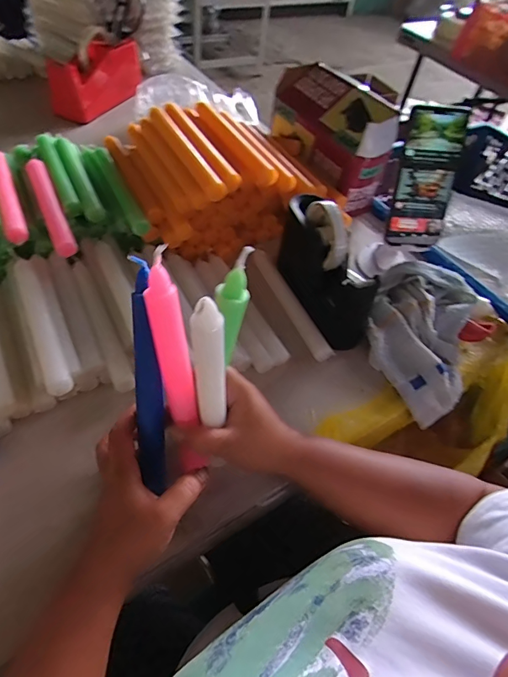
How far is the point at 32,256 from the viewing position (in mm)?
523

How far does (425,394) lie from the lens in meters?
0.477

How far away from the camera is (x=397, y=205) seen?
0.536 metres

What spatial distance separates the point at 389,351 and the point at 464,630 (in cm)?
31.2

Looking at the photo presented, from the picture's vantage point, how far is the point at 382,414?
0.461m

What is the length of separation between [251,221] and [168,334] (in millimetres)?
343

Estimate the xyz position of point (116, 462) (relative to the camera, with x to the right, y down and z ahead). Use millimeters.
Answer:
(-110, 99, 331)

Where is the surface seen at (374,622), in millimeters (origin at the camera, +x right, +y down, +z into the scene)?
(69, 163, 237)

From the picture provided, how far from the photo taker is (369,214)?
0.713 metres

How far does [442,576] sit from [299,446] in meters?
0.147

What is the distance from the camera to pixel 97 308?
1.568 ft

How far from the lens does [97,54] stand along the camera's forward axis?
80.6 centimetres

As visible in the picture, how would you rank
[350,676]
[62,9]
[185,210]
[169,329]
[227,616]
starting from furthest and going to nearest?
[62,9] > [185,210] > [227,616] > [169,329] > [350,676]

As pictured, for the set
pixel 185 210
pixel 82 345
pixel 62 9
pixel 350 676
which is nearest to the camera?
pixel 350 676

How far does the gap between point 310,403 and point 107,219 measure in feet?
1.202

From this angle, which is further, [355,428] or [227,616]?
[355,428]

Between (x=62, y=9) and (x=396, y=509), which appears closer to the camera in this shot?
(x=396, y=509)

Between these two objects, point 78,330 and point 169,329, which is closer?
point 169,329

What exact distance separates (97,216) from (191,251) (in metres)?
0.129

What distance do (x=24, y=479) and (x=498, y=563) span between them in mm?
387

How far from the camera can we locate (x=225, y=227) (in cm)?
58.3

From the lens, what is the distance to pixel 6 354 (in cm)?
43.5

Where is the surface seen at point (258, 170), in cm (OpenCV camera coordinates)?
(0.5, -21.3, 52.3)
